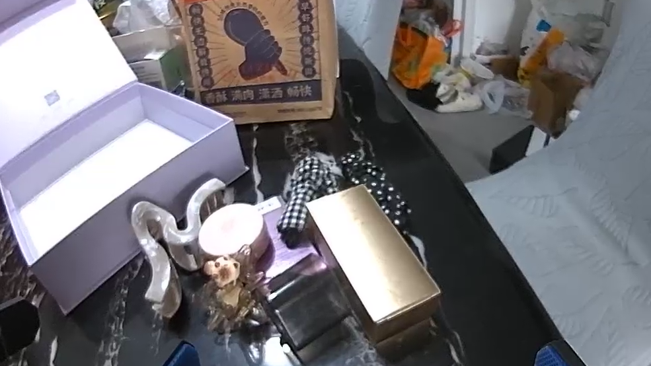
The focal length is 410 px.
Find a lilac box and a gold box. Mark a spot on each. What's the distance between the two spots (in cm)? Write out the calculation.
Lilac box: at (80, 142), depth ≈ 40.5 cm
Gold box: at (392, 294), depth ≈ 23.3 cm
Gap in the image plane ≈ 39.6 cm
Depth gap = 40.5 − 23.3 = 17.2 cm
Total distance = √(gap in the image plane² + depth gap²) = √(39.6² + 17.2²) = 43.2 cm
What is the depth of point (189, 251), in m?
0.278
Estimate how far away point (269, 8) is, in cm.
35.8
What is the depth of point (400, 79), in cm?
204.1
